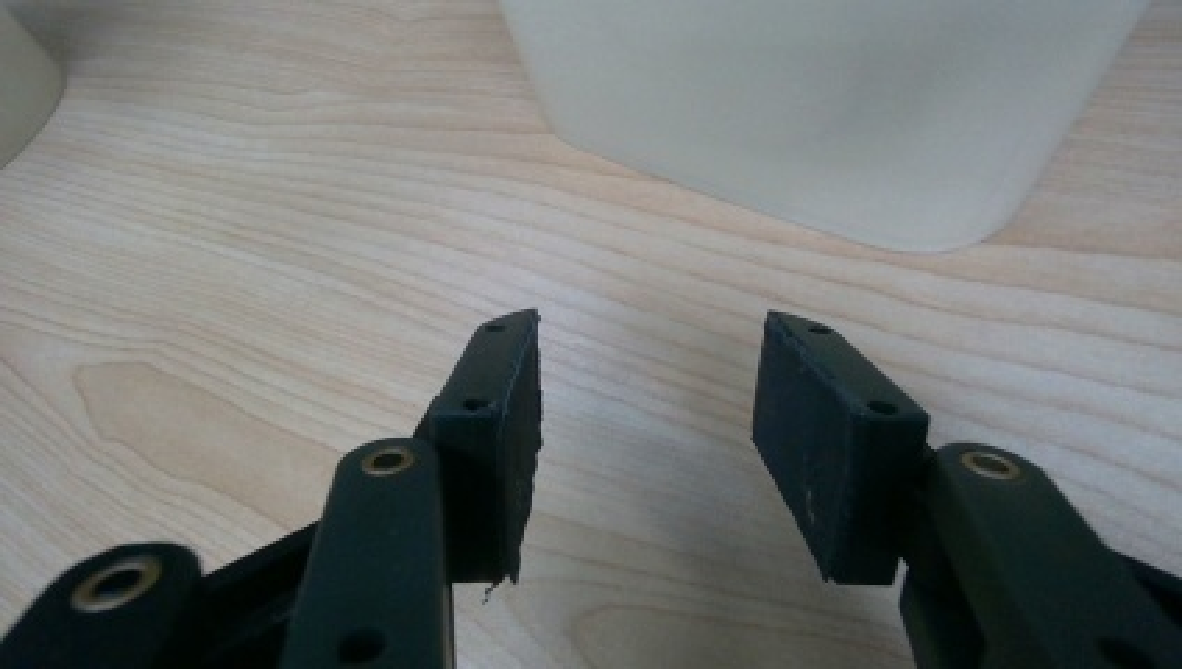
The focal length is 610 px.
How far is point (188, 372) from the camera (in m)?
0.175
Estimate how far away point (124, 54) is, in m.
0.299
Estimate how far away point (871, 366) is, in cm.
7.8
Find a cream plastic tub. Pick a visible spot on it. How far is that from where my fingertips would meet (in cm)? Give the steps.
Where the fingertips would meet: pixel (638, 369), depth ≈ 11.2 cm
Cream plastic tub: pixel (868, 118), depth ≈ 11.9 cm
Ahead = object depth − fingertip depth = 11.9 − 11.2 = 0.7 cm
Right of the fingertips ≈ 4.6 cm
Down from the fingertips ≈ -4.9 cm
Straight-line distance = √(ahead² + right² + down²) = √(0.7² + 4.6² + (-4.9)²) = 6.8 cm
